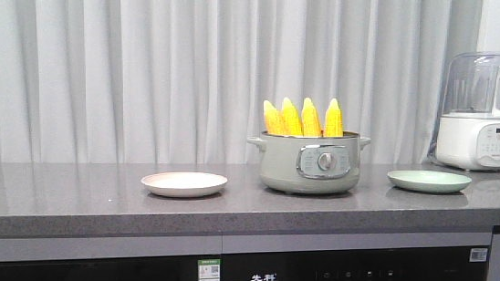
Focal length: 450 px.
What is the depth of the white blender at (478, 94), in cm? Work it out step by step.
Physical size ≈ 36.3 cm
Endpoints: (477, 169), (479, 52)
Apparent size = √((479 − 477)² + (169 − 52)²) = 117 px
Distance from the camera = focal length × physical size / apparent size = 450 × 36.3 / 117 = 139.6 cm
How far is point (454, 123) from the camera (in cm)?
144.1
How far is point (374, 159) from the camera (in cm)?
157.3
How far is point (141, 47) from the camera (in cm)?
137.8
